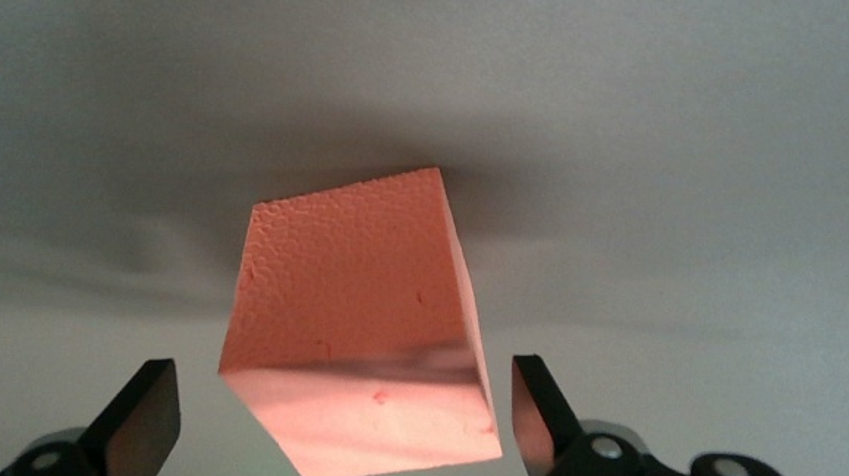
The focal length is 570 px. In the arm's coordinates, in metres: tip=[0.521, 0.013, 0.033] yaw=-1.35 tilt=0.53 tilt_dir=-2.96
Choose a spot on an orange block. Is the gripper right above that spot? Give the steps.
Orange block: at (352, 356)
Spot straight below the gripper: (346, 366)
Error right in the image ≈ 0.004 m
Error up in the image ≈ 0.032 m
Image right, in the arm's axes = (cos(yaw), sin(yaw)) = (cos(-1.35), sin(-1.35)) = (0.219, -0.976)
Image up, in the arm's axes = (-sin(yaw), cos(yaw)) = (0.976, 0.219)
Move = error right × image right + error up × image up = 0.004 × (0.219, -0.976) + 0.032 × (0.976, 0.219) = (0.032, 0.003) m
Goal = tip + move = (0.521, 0.013) + (0.032, 0.003) = (0.553, 0.016) m
Distance to move = √(0.032² + 0.003²) = 0.032 m
Lined up (within 0.02 m)? 0.032 ≥ 0.02, so no
